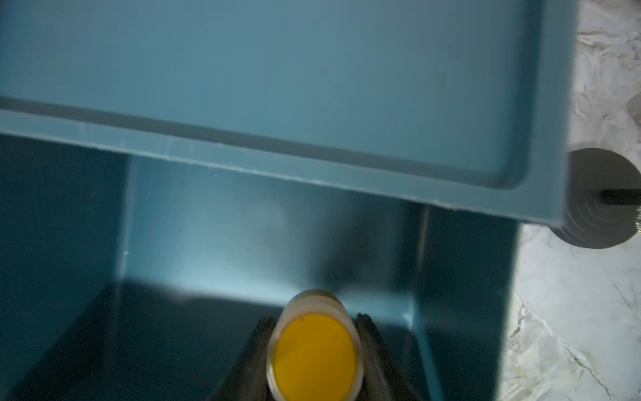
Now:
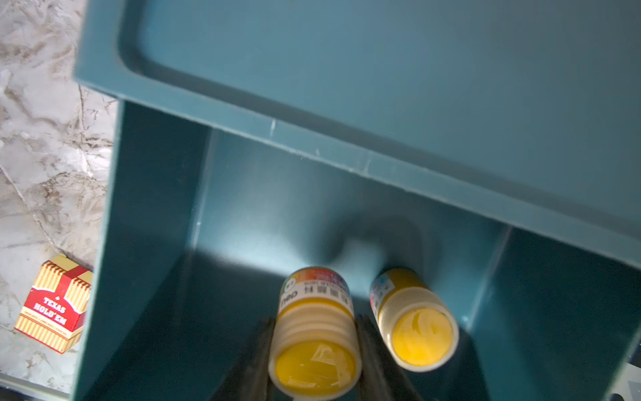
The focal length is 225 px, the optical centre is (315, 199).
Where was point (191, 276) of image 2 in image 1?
[121, 309]
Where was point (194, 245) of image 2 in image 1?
[122, 275]
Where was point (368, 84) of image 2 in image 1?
[179, 78]
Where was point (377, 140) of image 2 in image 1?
[195, 126]
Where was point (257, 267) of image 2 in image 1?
[187, 291]
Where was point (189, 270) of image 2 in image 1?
[119, 302]
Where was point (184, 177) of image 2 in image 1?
[97, 205]
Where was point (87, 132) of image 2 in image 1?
hidden
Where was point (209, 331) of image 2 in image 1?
[142, 369]
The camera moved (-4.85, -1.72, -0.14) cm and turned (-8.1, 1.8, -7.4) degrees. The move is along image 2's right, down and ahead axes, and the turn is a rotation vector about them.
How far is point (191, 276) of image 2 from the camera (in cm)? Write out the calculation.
Match in image 1: (121, 309)
Lens distortion: small, but non-square pixels can throw off triangulation
Estimated depth ≈ 13.5 cm
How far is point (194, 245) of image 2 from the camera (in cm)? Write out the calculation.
Match in image 1: (122, 275)
Lens distortion: small
Without the rotation = (122, 275) rotated by (8.1, -1.8, 7.4) degrees = (109, 217)
Shift in x = 109 − 194 = -85 px
Pixels from centre = 109 − 315 = -206 px
Depth = (focal length × move right − pixels from centre × move ahead) / shift = (225 × (-4.85) − (-206) × (-0.14)) / (-85) = (-1091.25 − 28.84) / (-85) = -1120.09 / (-85) = 13.2 cm
